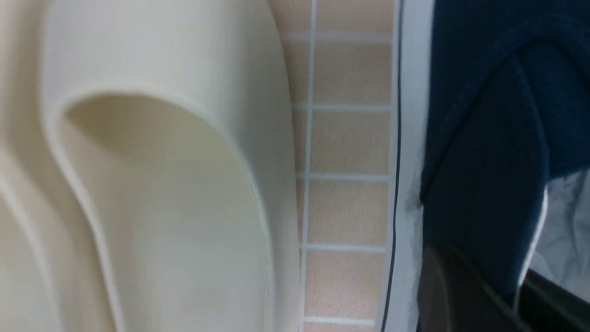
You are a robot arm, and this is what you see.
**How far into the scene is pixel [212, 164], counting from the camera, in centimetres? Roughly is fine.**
It's roughly 22 cm from the lens.

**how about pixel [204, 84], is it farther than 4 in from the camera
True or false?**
True

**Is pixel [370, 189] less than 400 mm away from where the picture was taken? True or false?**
True

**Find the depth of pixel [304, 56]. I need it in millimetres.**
Maybe 231 mm.

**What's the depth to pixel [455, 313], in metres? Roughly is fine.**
About 0.09 m.

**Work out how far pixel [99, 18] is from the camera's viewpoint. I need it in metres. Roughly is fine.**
Estimated at 0.17 m.

